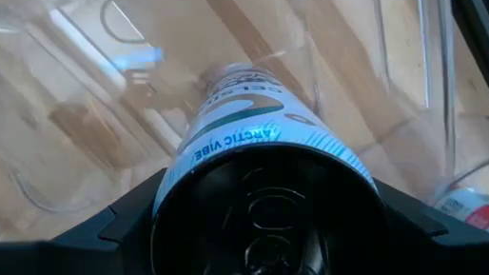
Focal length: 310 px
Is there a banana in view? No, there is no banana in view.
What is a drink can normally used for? Holding a beverage
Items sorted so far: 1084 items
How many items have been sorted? 1084 items
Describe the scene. A can with a pale printed label and a dark end is close to the camera, between black gripper parts. Behind it are clear plastic containers on a light wood-patterned surface. Part of a red and pale item shows at the right edge.
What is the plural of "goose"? Geese
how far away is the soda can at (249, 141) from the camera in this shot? about 6.5 cm
